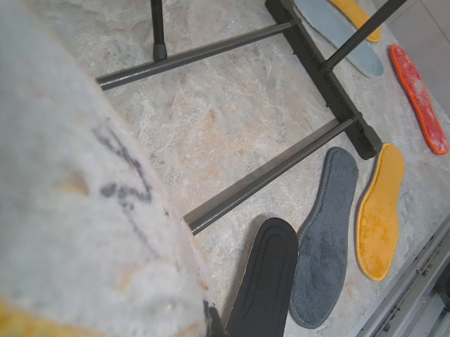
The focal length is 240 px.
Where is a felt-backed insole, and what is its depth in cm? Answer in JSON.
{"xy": [322, 235], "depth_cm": 32.9}
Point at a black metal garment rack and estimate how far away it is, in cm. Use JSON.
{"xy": [337, 101], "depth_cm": 41.4}
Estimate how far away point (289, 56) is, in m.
0.421
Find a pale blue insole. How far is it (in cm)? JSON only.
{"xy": [325, 19], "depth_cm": 49.2}
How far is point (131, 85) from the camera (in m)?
0.294
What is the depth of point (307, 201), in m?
0.345
